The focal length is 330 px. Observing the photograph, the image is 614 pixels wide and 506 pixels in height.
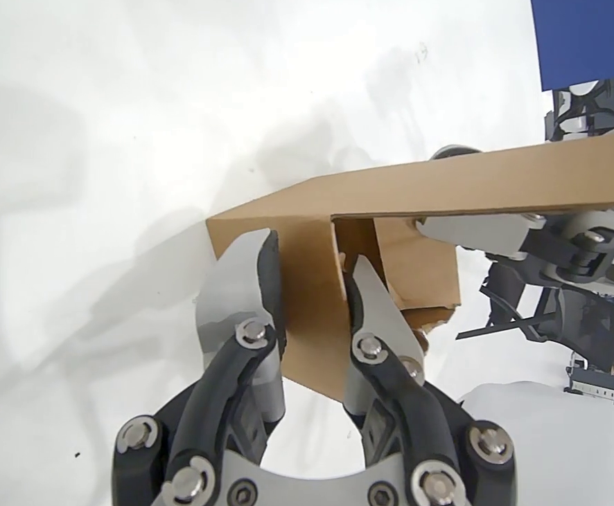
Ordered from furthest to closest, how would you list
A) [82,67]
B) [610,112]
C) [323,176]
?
1. [610,112]
2. [323,176]
3. [82,67]

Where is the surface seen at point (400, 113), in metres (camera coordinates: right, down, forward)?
(0.075, -0.112, 0.267)

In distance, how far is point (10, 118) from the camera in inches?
4.09

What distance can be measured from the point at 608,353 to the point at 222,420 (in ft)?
5.81

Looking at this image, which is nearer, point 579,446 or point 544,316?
point 579,446

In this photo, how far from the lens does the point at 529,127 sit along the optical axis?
529 mm

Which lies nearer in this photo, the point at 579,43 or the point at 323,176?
the point at 323,176

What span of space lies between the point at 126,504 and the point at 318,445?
183 millimetres

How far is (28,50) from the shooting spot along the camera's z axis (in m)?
0.11

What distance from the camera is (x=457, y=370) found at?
2.14 meters

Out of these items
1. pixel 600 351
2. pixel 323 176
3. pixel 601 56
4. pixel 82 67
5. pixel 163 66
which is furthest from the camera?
pixel 600 351

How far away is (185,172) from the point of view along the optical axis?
0.482ft

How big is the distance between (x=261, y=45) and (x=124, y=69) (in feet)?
0.24

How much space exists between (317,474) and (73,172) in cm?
22.2

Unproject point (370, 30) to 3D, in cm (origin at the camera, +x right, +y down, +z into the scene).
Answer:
(4.5, -15.7, 23.4)

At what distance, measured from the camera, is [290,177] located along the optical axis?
0.625 feet

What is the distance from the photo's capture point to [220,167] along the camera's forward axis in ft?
0.52

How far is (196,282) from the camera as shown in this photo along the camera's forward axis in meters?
0.15

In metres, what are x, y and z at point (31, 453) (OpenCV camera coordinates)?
(-0.100, 0.072, 0.110)

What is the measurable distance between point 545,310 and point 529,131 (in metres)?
1.21

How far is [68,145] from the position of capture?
11.6 cm

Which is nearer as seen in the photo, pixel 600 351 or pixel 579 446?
pixel 579 446

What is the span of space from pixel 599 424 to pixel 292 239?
17.16 inches
